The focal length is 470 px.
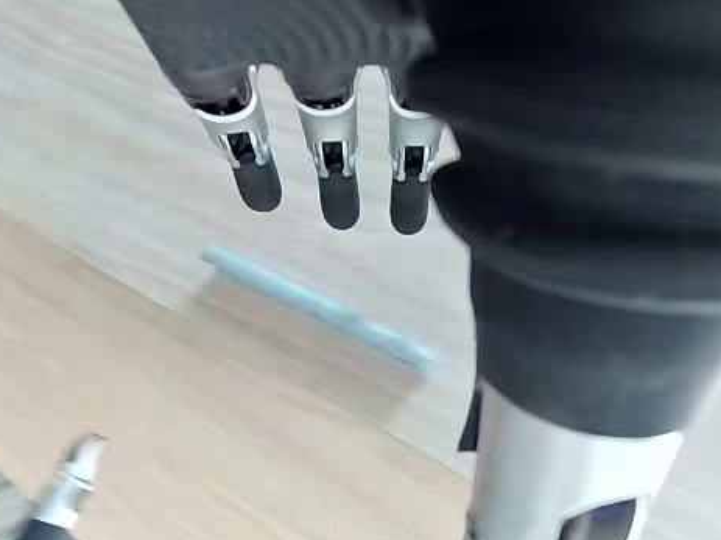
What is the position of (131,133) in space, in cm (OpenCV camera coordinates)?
(-20.6, -12.3, 45.8)

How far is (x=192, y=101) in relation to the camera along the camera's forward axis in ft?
0.432

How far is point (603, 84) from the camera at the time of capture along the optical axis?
0.039 metres

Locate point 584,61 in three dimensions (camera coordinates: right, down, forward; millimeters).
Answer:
(19, -17, 40)

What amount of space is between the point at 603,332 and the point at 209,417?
50.6cm

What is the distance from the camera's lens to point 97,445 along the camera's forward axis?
0.267 metres

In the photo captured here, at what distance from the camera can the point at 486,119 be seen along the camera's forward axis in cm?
5.1

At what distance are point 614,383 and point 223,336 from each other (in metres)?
0.454

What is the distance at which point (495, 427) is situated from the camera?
0.226 ft

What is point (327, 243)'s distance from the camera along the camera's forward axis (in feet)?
1.250

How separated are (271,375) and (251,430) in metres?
0.065

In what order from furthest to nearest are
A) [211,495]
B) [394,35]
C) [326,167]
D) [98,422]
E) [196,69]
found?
1. [98,422]
2. [211,495]
3. [326,167]
4. [196,69]
5. [394,35]

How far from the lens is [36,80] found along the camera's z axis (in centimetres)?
50.3

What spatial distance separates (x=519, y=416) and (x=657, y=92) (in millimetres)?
43

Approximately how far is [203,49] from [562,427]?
0.247ft

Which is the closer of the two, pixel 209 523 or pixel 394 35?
pixel 394 35

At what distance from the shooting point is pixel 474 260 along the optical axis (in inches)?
2.42

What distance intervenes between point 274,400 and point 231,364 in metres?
0.060

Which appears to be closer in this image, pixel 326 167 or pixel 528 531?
pixel 528 531

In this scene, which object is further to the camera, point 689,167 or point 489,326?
point 489,326

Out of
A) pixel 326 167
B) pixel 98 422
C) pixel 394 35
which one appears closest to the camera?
pixel 394 35

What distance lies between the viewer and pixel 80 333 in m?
0.586

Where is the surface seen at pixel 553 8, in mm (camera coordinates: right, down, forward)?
(17, -23, 43)
